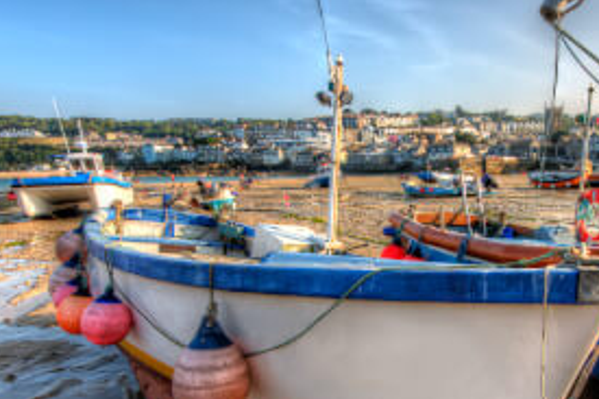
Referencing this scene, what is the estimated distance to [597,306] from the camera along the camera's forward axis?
7.97 feet

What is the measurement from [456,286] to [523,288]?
0.39 meters

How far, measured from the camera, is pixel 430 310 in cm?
285

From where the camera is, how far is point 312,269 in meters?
3.31

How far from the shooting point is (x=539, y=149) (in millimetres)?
72698

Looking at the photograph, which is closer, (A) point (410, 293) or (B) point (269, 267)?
(A) point (410, 293)

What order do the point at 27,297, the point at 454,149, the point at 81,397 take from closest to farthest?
the point at 81,397, the point at 27,297, the point at 454,149

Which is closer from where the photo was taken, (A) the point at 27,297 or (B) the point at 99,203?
(A) the point at 27,297

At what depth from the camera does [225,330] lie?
159 inches

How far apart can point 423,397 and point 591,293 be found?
1277 mm

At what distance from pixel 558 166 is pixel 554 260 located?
66.2 metres

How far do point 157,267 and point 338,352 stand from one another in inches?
78.3

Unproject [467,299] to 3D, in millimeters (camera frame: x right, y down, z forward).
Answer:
(1013, 608, 2693)

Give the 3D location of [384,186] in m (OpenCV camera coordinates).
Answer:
(8.85, -0.85, 47.91)

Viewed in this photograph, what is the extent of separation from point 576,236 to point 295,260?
137 inches

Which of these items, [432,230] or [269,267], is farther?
[432,230]

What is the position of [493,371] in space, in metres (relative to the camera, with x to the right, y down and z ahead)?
(1.21, 1.07, 2.69)

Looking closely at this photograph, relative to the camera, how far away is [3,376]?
283 inches

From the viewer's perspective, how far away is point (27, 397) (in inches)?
252

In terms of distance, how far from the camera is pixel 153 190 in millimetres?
52328

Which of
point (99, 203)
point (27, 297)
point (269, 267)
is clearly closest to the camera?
point (269, 267)

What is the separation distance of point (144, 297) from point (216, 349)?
154cm

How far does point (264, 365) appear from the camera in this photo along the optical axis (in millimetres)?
3782
